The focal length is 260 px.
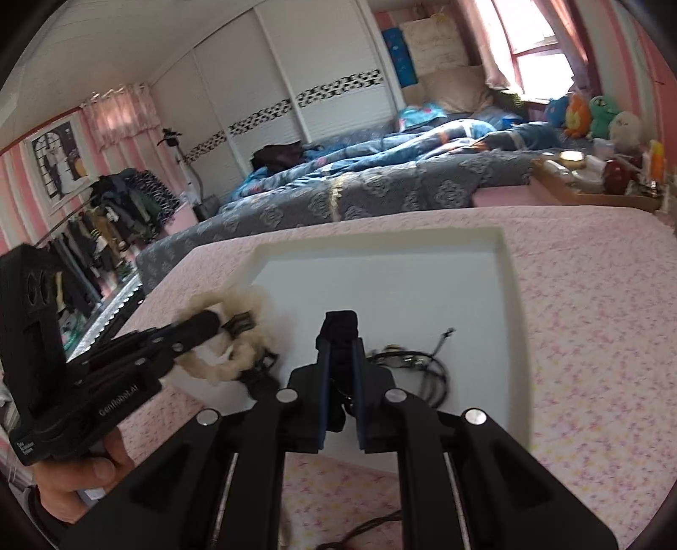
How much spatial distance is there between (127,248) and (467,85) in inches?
140.70

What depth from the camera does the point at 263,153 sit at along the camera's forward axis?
7.257ft

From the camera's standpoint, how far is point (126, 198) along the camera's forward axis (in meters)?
1.89

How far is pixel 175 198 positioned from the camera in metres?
2.46

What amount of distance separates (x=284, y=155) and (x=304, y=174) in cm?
82.6

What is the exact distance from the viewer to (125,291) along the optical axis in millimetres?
1934

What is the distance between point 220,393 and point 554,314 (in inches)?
12.71

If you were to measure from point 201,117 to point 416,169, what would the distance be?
3173 mm

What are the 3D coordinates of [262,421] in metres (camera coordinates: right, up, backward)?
(-0.021, -0.040, -0.062)

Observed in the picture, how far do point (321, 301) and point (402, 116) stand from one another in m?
2.20

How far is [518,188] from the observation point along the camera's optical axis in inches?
20.51

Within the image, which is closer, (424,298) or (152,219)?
(424,298)

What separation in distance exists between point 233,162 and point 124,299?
6.805 feet

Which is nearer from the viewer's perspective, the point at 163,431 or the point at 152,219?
the point at 163,431

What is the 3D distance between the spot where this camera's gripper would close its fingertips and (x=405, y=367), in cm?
8.3

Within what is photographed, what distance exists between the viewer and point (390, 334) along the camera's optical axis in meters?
0.22

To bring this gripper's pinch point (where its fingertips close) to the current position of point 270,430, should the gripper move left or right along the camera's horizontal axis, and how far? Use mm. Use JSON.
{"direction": "left", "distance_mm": 19}

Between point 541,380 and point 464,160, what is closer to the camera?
point 541,380

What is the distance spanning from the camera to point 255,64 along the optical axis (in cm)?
199.9

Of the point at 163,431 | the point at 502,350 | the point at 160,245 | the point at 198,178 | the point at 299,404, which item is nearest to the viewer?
the point at 299,404

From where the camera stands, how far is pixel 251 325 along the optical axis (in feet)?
0.59

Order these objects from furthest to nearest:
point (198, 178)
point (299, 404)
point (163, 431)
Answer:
point (198, 178) → point (163, 431) → point (299, 404)

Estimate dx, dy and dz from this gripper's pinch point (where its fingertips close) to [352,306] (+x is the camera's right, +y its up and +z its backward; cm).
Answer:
(1.3, 0.7, -13.7)

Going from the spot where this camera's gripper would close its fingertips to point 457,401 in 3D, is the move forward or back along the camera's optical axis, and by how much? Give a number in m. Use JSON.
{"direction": "forward", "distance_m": 0.025}

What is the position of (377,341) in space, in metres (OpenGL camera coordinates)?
(0.034, -0.055, -0.220)

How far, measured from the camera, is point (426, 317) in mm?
223

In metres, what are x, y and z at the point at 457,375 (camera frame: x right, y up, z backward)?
(0.088, -0.072, -0.171)
